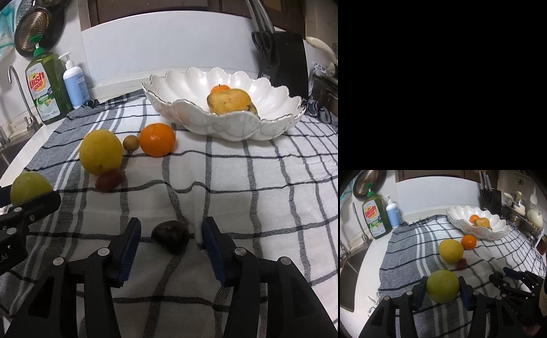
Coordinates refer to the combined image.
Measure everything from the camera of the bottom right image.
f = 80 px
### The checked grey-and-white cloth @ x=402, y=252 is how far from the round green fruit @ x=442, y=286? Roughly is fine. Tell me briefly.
~19 centimetres

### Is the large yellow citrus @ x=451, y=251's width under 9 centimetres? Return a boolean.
True

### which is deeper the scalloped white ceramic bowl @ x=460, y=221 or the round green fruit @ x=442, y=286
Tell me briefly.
Looks like the scalloped white ceramic bowl.

